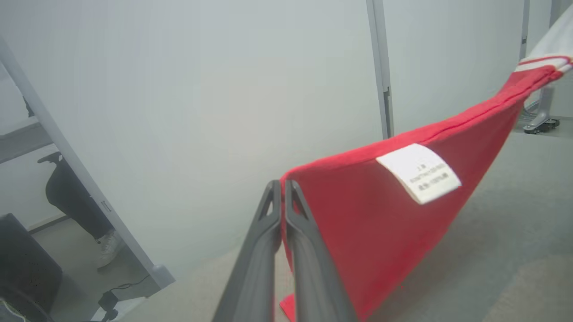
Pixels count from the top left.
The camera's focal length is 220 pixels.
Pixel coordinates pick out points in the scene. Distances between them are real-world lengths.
The distance of the point at [92, 90] from the point at [421, 158] is about 66.6cm.
From the point at [74, 295] to the point at [445, 73] it is 209.7cm.
From the camera's viewpoint, the farther of the point at [92, 90] and the point at [74, 295] is the point at [74, 295].
The Euclidean distance from the point at [235, 84] to the point at [132, 40] measures 25.2cm.
